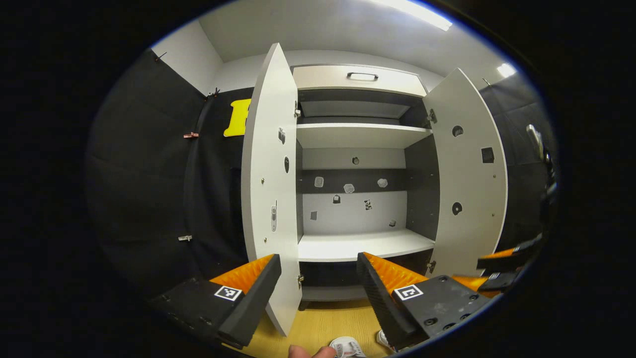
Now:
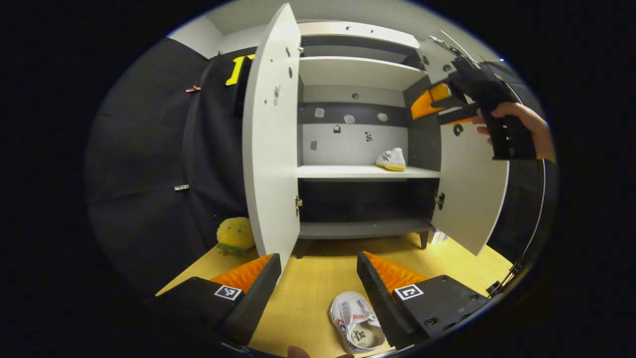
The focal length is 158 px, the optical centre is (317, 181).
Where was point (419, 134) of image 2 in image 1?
[418, 200]
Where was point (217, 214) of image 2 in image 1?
[220, 262]
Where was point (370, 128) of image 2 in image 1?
[370, 195]
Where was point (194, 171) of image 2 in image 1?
[196, 223]
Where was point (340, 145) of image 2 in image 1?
[340, 216]
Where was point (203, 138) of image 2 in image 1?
[204, 192]
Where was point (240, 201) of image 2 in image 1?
[242, 255]
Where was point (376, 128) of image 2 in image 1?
[375, 195]
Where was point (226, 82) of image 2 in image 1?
[224, 133]
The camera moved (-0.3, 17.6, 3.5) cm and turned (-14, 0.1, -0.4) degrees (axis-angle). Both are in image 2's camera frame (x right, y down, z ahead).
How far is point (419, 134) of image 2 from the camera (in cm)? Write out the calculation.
In image 1: (418, 200)
Lens distortion: too large to triangulate
Depth ≈ 54.5 cm
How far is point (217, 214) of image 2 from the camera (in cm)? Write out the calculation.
In image 1: (220, 262)
Lens distortion: too large to triangulate
Depth ≈ 83.5 cm
